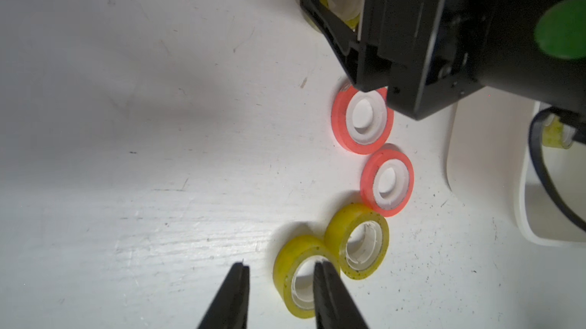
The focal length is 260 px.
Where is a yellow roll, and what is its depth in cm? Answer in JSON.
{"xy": [360, 256], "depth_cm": 20.0}
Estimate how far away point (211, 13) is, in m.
0.15
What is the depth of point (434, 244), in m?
0.25
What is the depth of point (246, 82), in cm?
16.2
